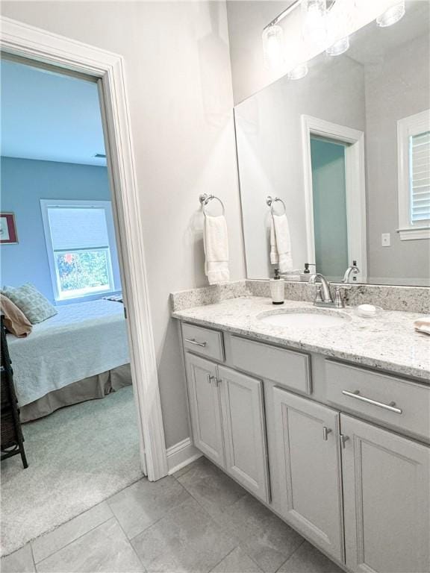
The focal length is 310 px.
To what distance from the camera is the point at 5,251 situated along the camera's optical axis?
4000mm

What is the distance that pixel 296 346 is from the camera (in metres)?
1.04

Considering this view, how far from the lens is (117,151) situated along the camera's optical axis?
57.8 inches

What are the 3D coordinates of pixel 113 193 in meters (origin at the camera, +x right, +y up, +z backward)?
(-0.50, 0.46, -1.54)

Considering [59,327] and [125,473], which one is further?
[59,327]

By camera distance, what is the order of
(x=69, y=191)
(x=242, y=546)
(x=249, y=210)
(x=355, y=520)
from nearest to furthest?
(x=355, y=520) < (x=242, y=546) < (x=249, y=210) < (x=69, y=191)

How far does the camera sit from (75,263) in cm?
462

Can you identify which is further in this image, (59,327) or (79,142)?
(79,142)

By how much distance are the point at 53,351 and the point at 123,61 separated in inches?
80.4

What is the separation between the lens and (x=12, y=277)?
13.3 feet

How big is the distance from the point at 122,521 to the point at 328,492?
0.97 meters

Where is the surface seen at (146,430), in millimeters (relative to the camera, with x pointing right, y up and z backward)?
(-367, -773, -1658)

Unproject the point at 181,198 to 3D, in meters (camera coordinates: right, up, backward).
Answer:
(-0.19, 0.49, -1.71)

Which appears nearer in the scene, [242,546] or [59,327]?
[242,546]

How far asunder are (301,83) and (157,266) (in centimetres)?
119

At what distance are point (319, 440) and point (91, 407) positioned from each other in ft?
6.77

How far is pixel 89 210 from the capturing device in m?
4.74

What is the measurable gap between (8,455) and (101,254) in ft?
11.5

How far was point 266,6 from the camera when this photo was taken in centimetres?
163

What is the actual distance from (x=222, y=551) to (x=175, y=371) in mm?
821

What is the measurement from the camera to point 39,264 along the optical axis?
4.26 metres

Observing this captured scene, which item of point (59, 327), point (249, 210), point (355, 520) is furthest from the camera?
point (59, 327)

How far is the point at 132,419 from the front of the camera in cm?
230
